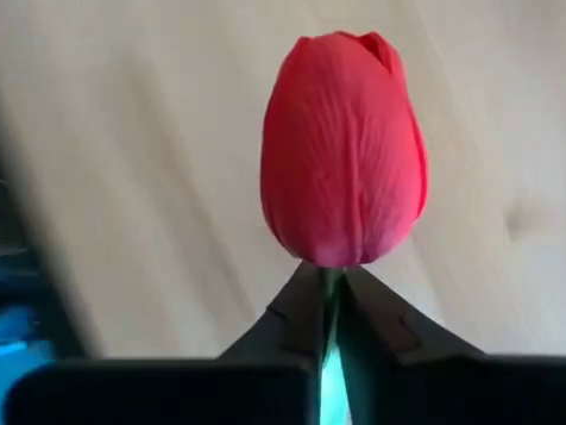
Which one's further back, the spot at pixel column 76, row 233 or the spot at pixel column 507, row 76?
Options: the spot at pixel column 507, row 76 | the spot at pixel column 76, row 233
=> the spot at pixel column 76, row 233
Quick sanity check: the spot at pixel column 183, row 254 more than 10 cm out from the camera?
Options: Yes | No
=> Yes
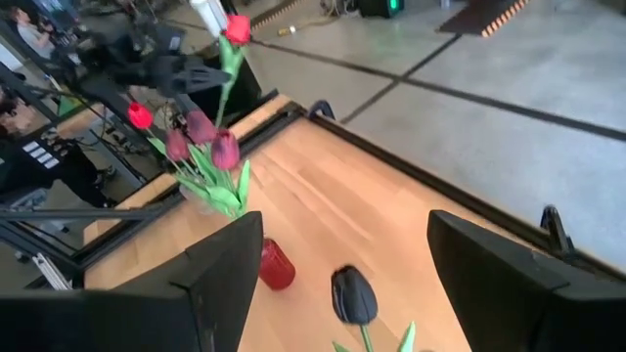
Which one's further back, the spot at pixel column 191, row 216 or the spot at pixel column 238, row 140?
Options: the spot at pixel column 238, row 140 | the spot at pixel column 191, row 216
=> the spot at pixel column 238, row 140
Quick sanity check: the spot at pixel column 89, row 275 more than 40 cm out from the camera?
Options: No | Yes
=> Yes
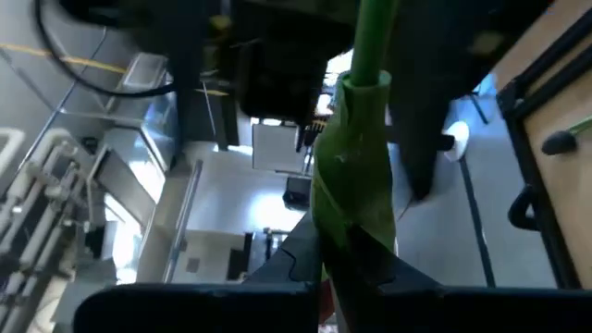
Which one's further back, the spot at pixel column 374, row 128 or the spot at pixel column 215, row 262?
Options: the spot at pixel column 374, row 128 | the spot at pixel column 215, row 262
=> the spot at pixel column 215, row 262
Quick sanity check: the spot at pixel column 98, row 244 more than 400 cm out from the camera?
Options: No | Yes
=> No
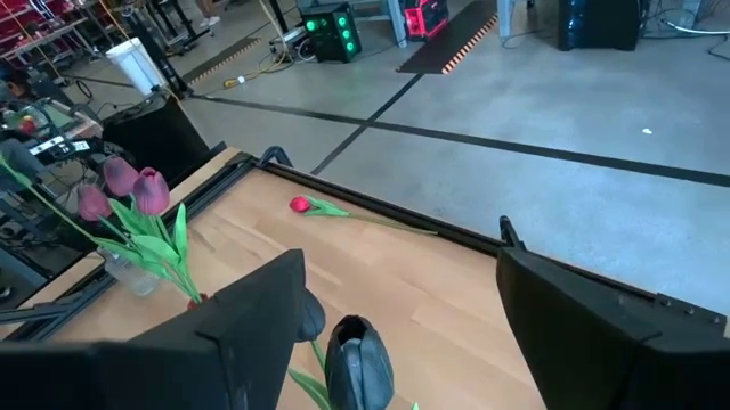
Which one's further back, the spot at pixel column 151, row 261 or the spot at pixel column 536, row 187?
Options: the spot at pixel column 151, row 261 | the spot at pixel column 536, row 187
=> the spot at pixel column 536, row 187
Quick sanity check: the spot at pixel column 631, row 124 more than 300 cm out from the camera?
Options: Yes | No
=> No
